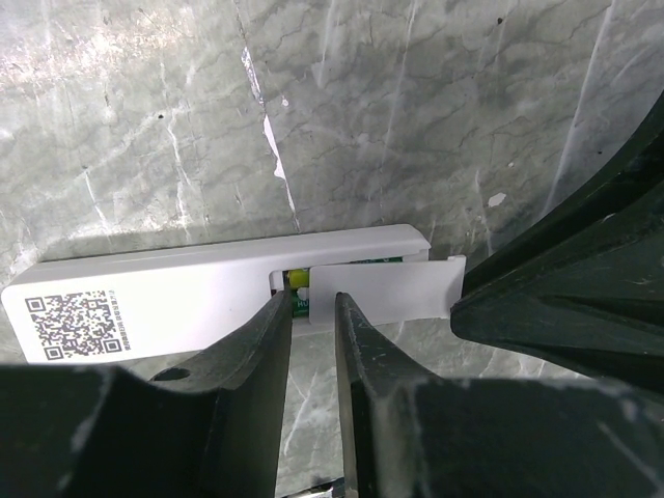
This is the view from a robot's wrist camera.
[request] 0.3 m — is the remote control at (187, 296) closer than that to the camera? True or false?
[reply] True
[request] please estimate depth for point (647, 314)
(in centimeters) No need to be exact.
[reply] 12
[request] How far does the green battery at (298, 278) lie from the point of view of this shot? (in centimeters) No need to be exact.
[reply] 15
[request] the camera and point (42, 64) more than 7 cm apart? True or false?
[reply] True
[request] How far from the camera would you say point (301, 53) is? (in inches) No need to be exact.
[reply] 5
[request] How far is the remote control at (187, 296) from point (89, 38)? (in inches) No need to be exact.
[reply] 3
